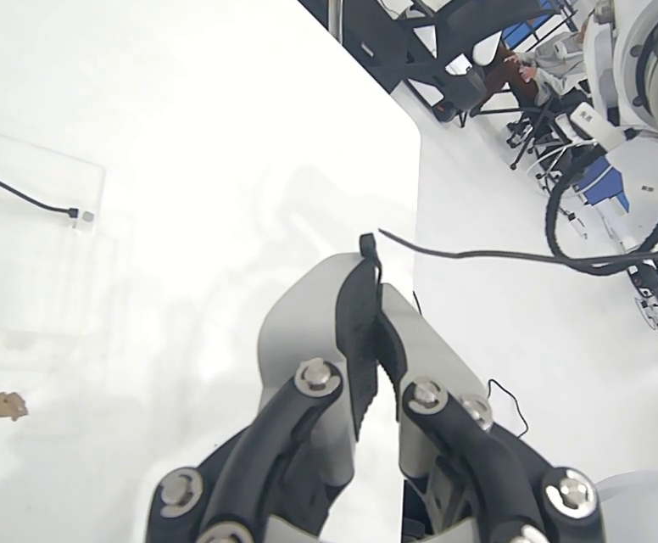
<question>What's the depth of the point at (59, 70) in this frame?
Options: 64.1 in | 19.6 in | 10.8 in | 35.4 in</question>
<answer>10.8 in</answer>
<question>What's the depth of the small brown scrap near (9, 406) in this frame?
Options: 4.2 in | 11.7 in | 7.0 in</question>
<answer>7.0 in</answer>
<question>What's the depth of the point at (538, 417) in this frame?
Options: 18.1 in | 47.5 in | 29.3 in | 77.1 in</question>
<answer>77.1 in</answer>
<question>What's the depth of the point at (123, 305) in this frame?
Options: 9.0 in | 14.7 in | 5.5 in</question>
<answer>9.0 in</answer>
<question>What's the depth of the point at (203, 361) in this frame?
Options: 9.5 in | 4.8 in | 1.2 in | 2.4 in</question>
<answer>9.5 in</answer>
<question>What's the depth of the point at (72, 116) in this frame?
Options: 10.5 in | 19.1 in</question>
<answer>10.5 in</answer>
